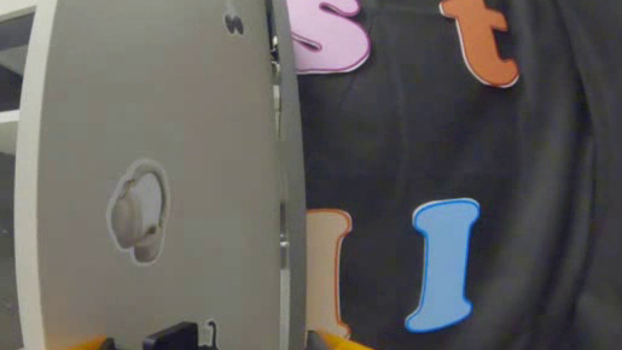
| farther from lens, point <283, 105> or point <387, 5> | Point <387, 5> |
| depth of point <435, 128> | 79.0 cm |
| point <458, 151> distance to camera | 79.7 cm |
